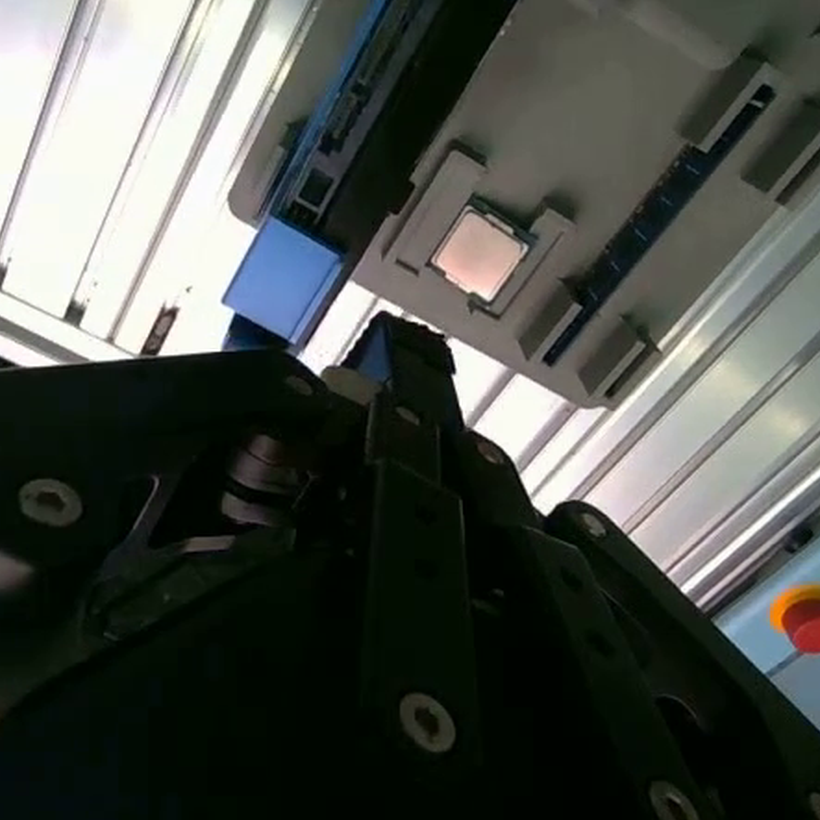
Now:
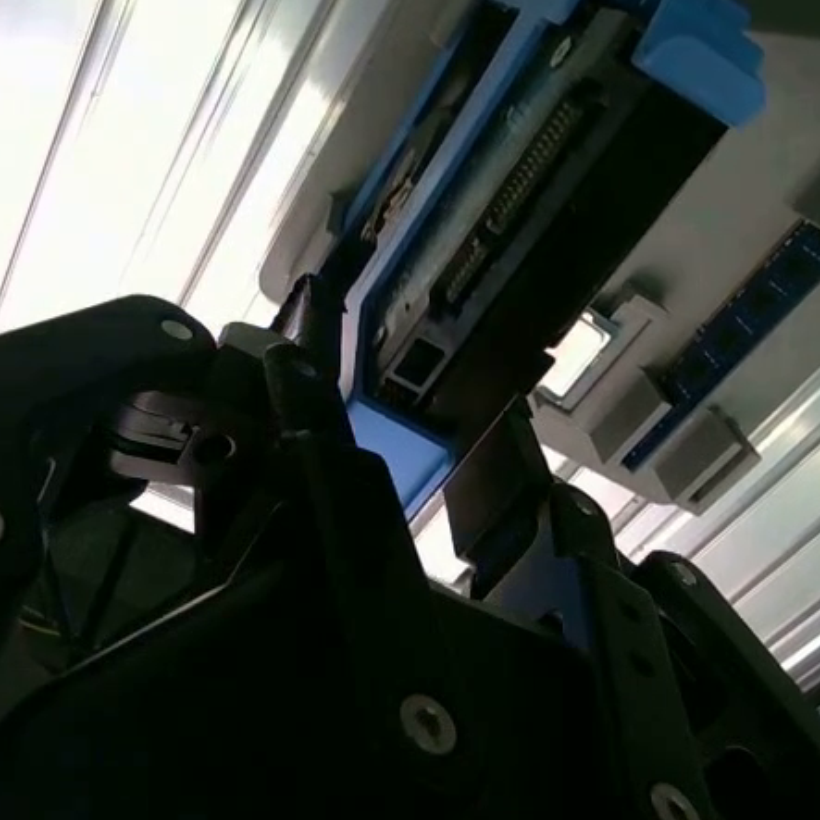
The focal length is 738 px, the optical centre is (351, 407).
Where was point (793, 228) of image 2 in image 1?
[681, 152]
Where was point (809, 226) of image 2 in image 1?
[692, 148]
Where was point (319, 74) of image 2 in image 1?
[276, 19]
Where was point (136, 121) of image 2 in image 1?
[122, 62]
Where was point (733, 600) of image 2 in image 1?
[659, 503]
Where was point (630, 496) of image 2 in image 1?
[560, 403]
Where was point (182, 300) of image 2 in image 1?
[163, 223]
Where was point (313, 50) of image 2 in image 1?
[270, 1]
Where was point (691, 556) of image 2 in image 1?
[618, 460]
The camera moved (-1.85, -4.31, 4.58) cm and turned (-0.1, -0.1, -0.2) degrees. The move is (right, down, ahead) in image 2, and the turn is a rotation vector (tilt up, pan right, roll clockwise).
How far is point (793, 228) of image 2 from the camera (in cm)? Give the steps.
Match in image 1: (681, 152)
Lens distortion: small
Without the rotation = (681, 152) rotated by (0.1, 0.1, 0.2) degrees = (684, 152)
Parallax in x = 684 - 793 = -109 px
Pixels from centre = 684 - 351 = 333 px
Depth = (focal length * move right - pixels from centre * move ahead) / parallax = (738 * (-1.85) - 333 * 4.58) / (-109) = (-1365.3 - 1525.14) / (-109) = -2890.44 / (-109) = 26.5 cm
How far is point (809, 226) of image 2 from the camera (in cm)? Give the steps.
Match in image 1: (692, 148)
Lens distortion: small
Without the rotation = (692, 148) rotated by (0.1, 0.1, 0.2) degrees = (695, 148)
Parallax in x = 695 - 809 = -114 px
Pixels from centre = 695 - 351 = 344 px
Depth = (focal length * move right - pixels from centre * move ahead) / parallax = (738 * (-1.85) - 344 * 4.58) / (-114) = (-1365.3 - 1575.52) / (-114) = -2940.82 / (-114) = 25.8 cm
